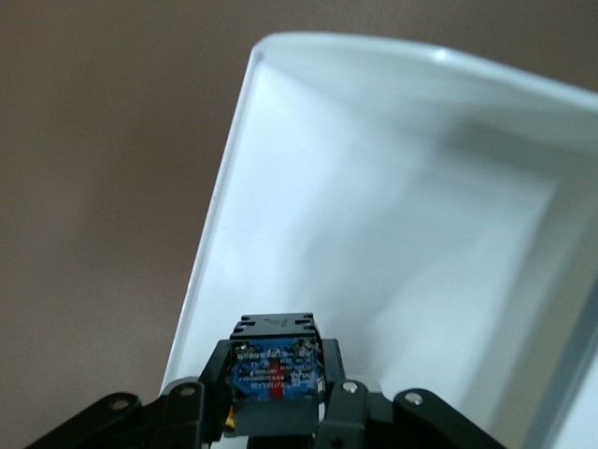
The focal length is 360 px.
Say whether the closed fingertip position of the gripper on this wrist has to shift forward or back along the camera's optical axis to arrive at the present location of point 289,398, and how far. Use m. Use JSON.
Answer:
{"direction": "back", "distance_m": 0.026}

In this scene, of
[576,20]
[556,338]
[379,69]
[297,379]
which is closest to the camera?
[297,379]

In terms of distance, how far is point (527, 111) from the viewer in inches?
7.57

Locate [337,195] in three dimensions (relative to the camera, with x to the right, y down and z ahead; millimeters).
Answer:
(21, -17, 212)

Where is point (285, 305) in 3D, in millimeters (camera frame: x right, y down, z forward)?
(-10, 49, 224)

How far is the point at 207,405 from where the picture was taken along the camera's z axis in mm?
117

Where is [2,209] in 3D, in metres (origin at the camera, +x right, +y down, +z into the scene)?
(-0.349, -0.020, 0.418)

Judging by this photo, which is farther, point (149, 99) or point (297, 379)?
point (149, 99)

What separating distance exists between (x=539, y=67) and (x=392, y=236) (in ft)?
1.00

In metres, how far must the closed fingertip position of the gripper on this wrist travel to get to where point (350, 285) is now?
0.07

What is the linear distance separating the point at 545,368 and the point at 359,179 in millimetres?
151

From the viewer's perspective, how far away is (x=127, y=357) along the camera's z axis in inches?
17.20

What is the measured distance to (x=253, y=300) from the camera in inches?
8.78

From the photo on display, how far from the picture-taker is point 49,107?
0.40 metres

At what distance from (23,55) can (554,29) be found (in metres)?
0.56

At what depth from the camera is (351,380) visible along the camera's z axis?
0.12 metres

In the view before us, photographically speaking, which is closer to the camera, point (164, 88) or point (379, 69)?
point (379, 69)

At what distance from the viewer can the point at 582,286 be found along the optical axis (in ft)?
0.65

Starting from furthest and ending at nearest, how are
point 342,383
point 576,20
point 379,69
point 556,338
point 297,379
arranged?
point 576,20
point 556,338
point 379,69
point 297,379
point 342,383

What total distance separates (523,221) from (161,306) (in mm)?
379

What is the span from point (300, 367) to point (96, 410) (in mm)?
69

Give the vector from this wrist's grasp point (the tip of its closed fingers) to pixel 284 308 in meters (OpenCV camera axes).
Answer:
(0.000, -0.009, 0.060)

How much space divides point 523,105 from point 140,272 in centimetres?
40.1

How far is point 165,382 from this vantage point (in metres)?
0.21

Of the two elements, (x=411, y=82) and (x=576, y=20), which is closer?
(x=411, y=82)

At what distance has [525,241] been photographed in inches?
8.20

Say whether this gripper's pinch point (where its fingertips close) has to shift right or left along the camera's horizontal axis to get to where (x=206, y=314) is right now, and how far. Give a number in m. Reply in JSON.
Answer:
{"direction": "left", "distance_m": 0.047}
